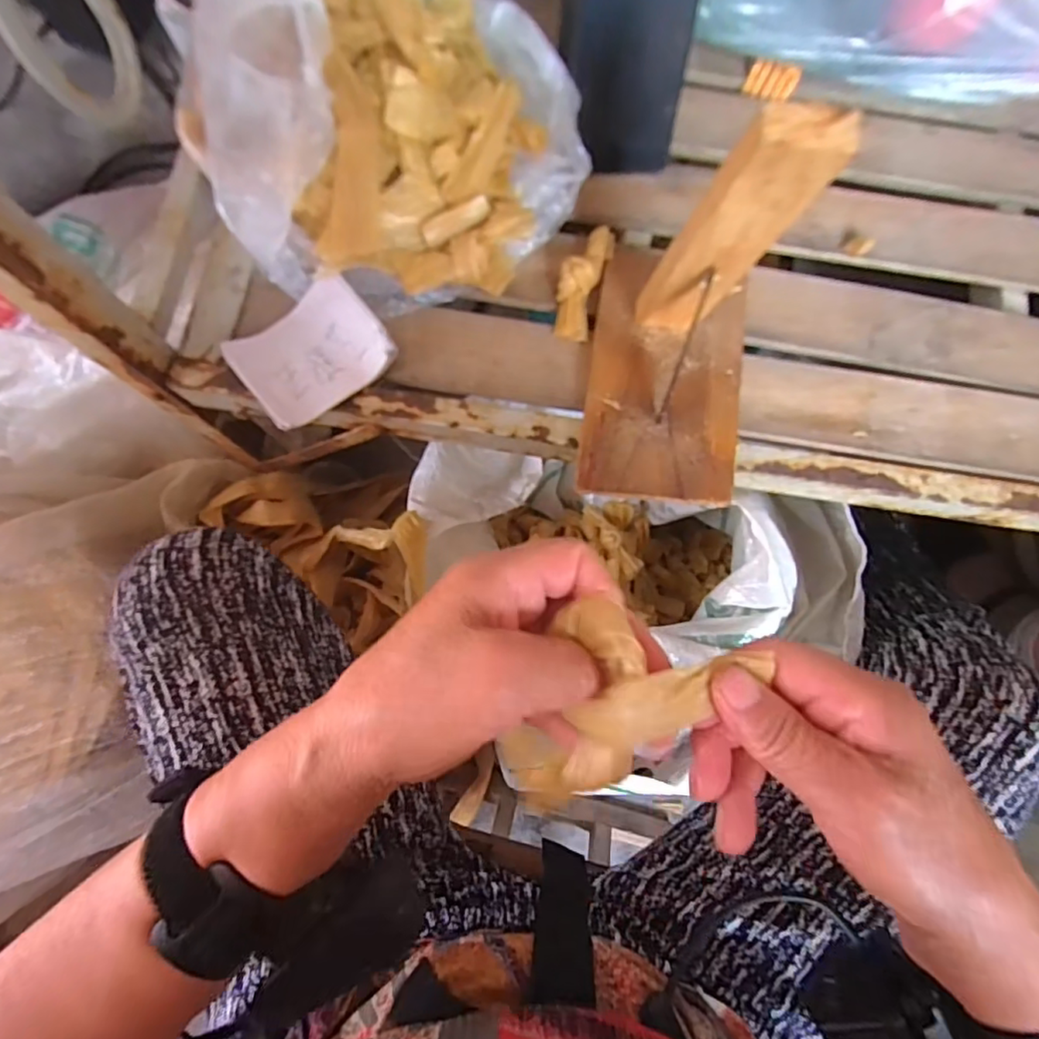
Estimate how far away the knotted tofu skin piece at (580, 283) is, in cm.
39.1
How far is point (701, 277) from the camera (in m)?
0.257
